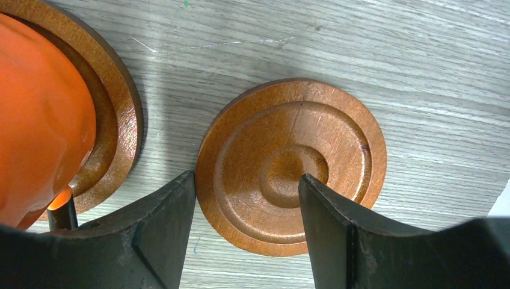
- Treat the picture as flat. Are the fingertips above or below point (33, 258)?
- above
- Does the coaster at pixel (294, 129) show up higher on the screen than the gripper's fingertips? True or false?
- true
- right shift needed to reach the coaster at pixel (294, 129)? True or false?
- true
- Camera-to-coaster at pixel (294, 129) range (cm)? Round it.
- 14 cm
